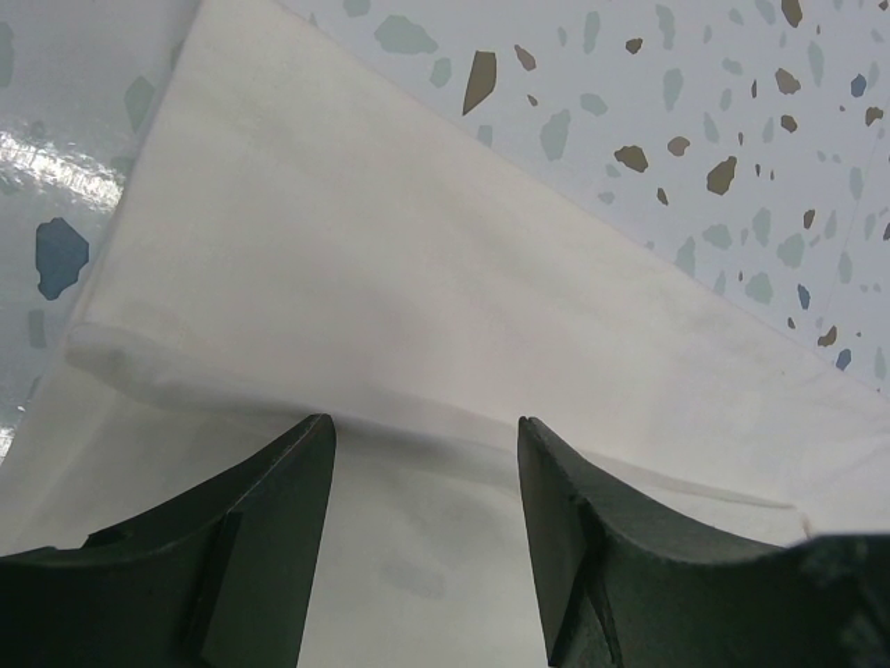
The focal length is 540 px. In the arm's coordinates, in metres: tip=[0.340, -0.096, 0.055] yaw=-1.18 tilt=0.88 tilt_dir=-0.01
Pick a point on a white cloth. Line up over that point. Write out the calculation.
White cloth: at (320, 249)
Going straight down, the gripper lands at: (372, 402)
Error right in the picture ≈ -0.018 m
Error up in the picture ≈ 0.052 m
Picture right, in the arm's axes = (cos(yaw), sin(yaw)) = (cos(-1.18), sin(-1.18)) = (0.381, -0.925)
Picture up, in the arm's axes = (-sin(yaw), cos(yaw)) = (0.925, 0.381)
Move = error right × picture right + error up × picture up = -0.018 × (0.381, -0.925) + 0.052 × (0.925, 0.381) = (0.041, 0.036) m
New position = tip + move = (0.340, -0.096) + (0.041, 0.036) = (0.381, -0.060) m
Distance to move = √(0.041² + 0.036²) = 0.055 m
Lined up to begin with (within 0.02 m)? 0.055 ≥ 0.02, so no
